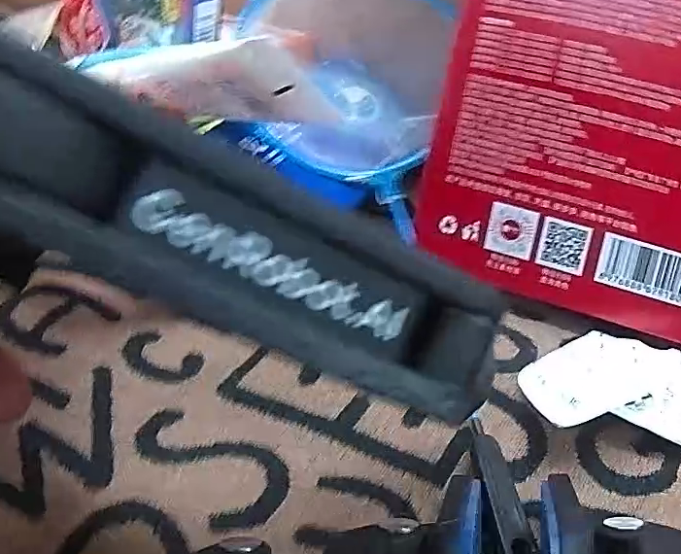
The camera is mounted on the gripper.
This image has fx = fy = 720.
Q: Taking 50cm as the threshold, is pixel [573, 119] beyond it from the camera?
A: no
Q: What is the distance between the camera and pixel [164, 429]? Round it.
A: about 18cm
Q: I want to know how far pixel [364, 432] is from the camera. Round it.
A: about 18cm
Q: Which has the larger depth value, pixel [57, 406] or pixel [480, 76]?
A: pixel [480, 76]
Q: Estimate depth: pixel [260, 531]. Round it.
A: about 16cm
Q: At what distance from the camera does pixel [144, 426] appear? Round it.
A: about 18cm
